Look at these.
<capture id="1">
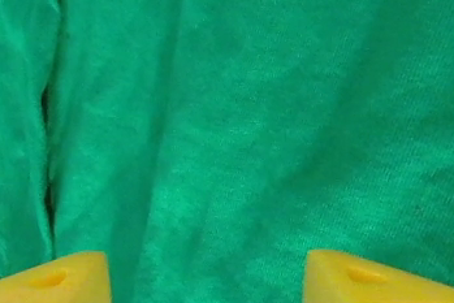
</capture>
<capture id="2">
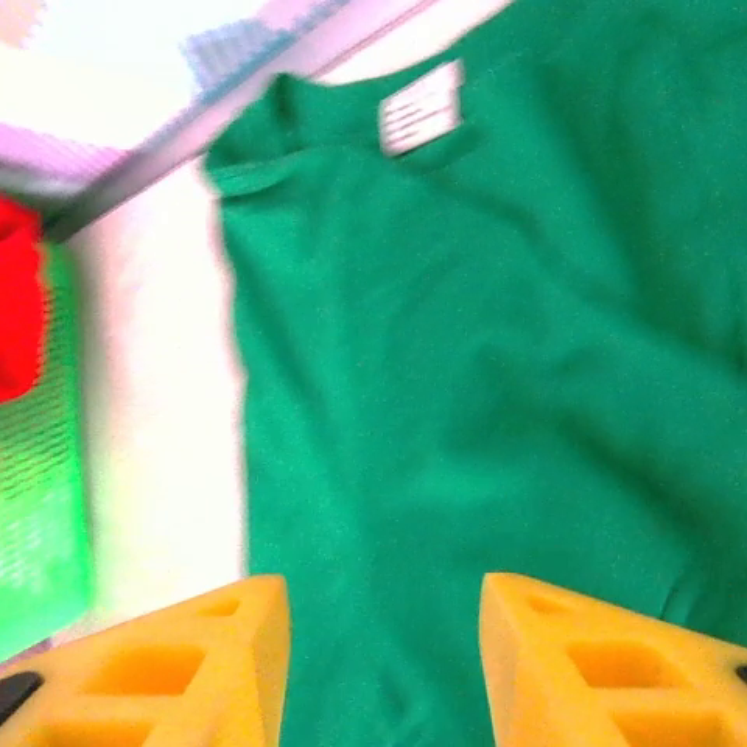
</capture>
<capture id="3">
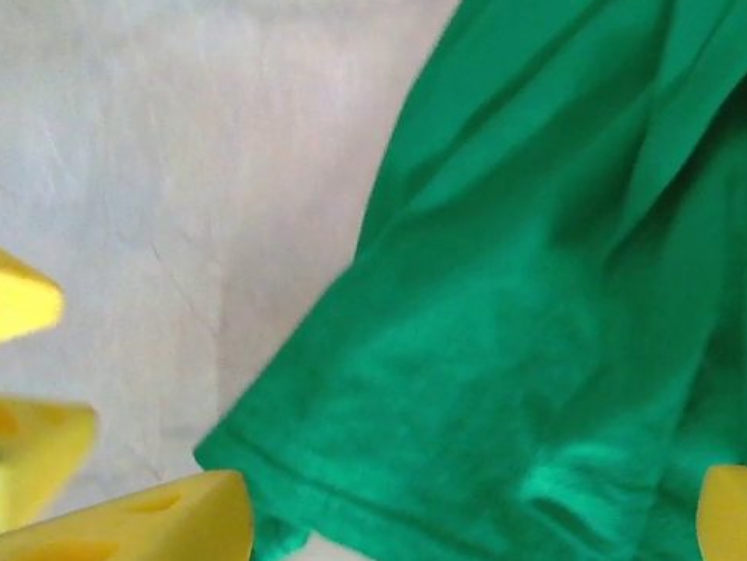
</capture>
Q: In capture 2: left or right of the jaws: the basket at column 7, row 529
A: left
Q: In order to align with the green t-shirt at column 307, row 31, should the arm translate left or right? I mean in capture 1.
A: right
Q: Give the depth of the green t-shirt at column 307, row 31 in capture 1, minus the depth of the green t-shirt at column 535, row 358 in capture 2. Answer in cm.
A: -6.0 centimeters
